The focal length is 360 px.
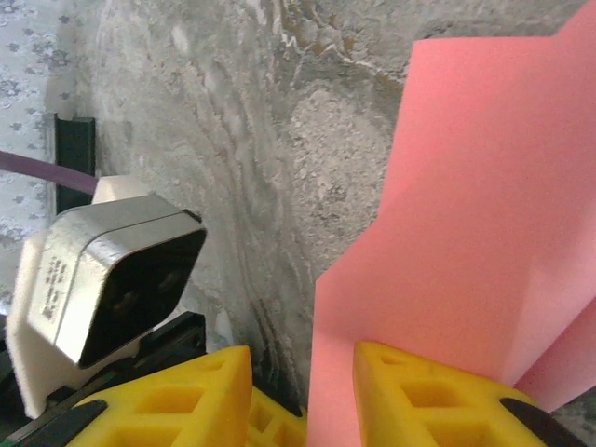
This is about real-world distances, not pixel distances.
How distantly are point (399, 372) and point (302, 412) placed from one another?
0.279 feet

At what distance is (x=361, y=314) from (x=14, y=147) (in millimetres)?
681

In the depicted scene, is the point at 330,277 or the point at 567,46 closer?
the point at 567,46

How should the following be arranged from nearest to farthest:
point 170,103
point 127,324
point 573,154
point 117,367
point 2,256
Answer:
point 573,154 < point 127,324 < point 117,367 < point 170,103 < point 2,256

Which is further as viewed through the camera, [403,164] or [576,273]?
[403,164]

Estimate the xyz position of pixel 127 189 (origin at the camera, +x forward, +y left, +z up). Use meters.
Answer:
(0.119, 0.056, 0.011)

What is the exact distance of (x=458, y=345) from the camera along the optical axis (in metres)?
0.077

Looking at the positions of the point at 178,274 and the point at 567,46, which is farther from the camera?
the point at 178,274

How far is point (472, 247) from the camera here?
0.245 ft

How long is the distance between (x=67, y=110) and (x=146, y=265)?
63.7 centimetres

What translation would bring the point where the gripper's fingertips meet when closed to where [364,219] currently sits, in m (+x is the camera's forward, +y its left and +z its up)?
(0.022, -0.020, 0.037)

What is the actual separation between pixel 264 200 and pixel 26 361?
3.98 inches

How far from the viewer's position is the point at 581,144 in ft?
0.204

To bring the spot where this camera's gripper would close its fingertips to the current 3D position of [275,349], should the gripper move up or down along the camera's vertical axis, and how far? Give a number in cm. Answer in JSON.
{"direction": "down", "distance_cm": 1.9}

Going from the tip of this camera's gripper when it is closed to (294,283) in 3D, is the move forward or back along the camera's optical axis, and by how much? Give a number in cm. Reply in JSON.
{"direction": "forward", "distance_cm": 5.2}

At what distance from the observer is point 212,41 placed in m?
0.194

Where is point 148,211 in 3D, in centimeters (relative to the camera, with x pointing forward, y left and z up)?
(11.2, 4.7, 0.4)

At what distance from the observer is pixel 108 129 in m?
0.402

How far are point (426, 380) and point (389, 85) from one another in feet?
0.261

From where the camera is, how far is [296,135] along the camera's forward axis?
141 millimetres

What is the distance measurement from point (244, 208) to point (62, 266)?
3.42 inches

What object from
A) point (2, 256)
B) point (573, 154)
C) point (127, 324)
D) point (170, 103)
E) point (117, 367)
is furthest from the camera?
point (2, 256)

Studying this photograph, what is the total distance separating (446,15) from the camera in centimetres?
9.2

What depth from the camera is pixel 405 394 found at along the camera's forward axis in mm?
68

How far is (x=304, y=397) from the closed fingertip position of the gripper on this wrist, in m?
0.059

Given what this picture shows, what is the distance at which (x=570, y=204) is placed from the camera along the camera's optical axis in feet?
0.209

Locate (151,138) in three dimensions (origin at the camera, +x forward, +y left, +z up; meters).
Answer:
(0.281, 0.115, 0.067)
